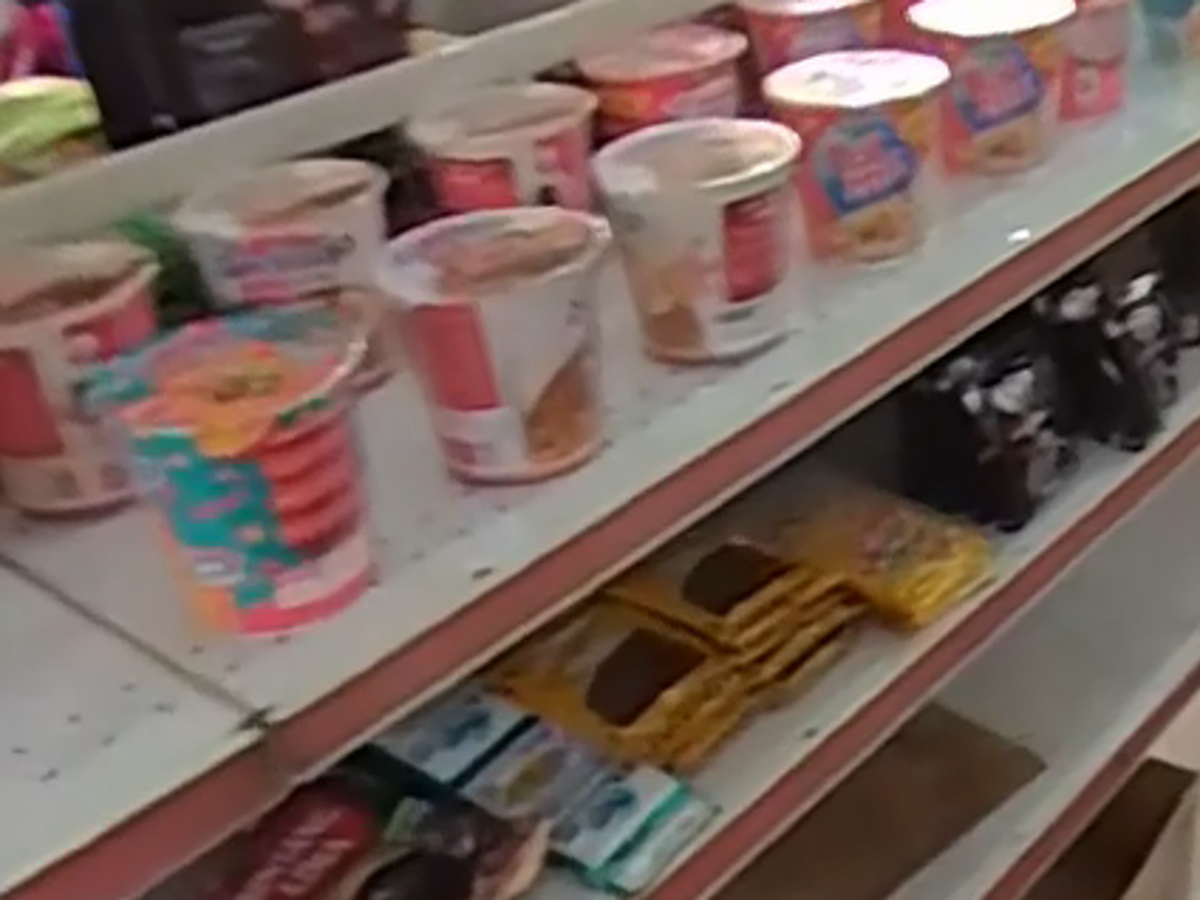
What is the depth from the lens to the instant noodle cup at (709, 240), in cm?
86.4
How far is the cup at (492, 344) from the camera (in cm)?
77.4
